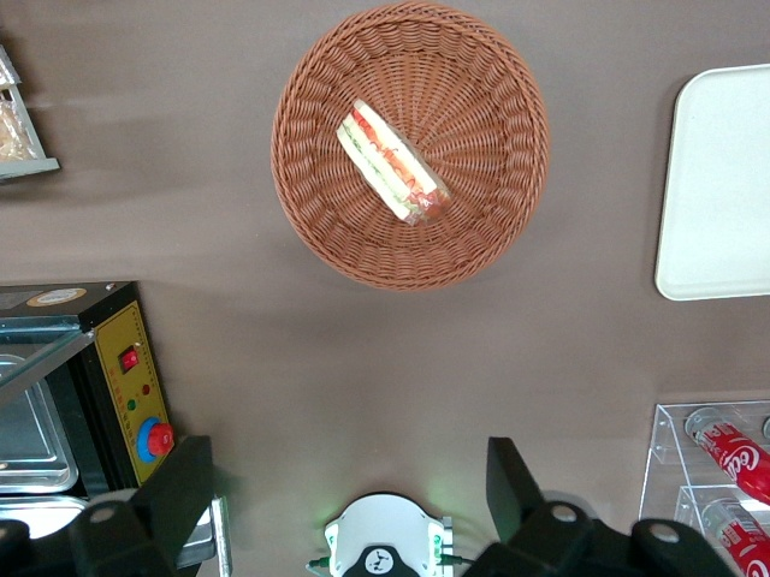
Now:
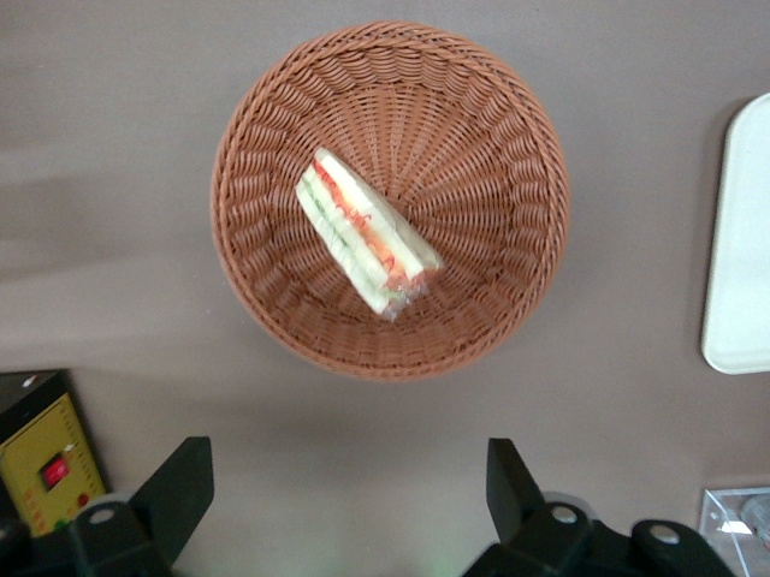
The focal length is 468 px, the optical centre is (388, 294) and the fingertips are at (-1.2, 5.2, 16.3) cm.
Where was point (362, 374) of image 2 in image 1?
[382, 285]
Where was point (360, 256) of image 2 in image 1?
[388, 179]
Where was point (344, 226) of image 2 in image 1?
[376, 157]
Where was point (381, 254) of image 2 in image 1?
[405, 176]
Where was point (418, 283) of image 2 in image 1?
[432, 198]
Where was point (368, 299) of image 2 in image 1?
[394, 210]
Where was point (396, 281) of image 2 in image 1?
[416, 195]
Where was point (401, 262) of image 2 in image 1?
[420, 182]
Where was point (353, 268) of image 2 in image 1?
[382, 188]
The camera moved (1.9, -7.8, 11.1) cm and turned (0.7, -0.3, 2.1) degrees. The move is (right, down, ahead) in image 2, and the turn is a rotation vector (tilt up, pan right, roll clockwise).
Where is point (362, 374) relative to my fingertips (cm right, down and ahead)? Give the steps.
In image 1: (382, 285)
Lens distortion: small
Without the rotation = (382, 285) rotated by (-0.7, 0.3, -2.1) degrees = (384, 291)
Disparity in y = 291 - 374 = -83 px
Pixels from centre = 291 - 294 = -3 px
Depth = (focal length · move down - pixels from centre · move ahead) / disparity = (468 · (-7.8) - (-3) · 11.1) / (-83) = (-3650.4 - (-33.3)) / (-83) = -3617.1 / (-83) = 43.6 cm
Right of the camera = (x - centre x) · depth / focal length = (362 - 388) · 43.6 / 468 = -2.4 cm
Down from the camera = (y - centre y) · depth / focal length = (374 - 294) · 43.6 / 468 = 7.5 cm
From the fingertips = (right, down, depth) - fingertips = (-2.4, 7.5, 43.6) - (-1.2, 5.2, 16.3) = (-1.2, 2.3, 27.3) cm
Would closing now pinch that exact spot? no
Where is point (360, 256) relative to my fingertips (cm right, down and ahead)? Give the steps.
In image 1: (388, 179)
Lens distortion: small
Without the rotation = (388, 179) rotated by (-0.7, 0.3, -2.1) degrees = (386, 185)
Disparity in y = 185 - 256 = -71 px
Pixels from centre = 185 - 294 = -109 px
Depth = (focal length · move down - pixels from centre · move ahead) / disparity = (468 · (-7.8) - (-109) · 11.1) / (-71) = (-3650.4 - (-1209.9)) / (-71) = -2440.5 / (-71) = 34.4 cm
Right of the camera = (x - centre x) · depth / focal length = (360 - 388) · 34.4 / 468 = -2.1 cm
Down from the camera = (y - centre y) · depth / focal length = (256 - 294) · 34.4 / 468 = -2.8 cm
From the fingertips = (right, down, depth) - fingertips = (-2.1, -2.8, 34.4) - (-1.2, 5.2, 16.3) = (-0.9, -8.0, 18.1) cm
Would closing now pinch that exact spot? no
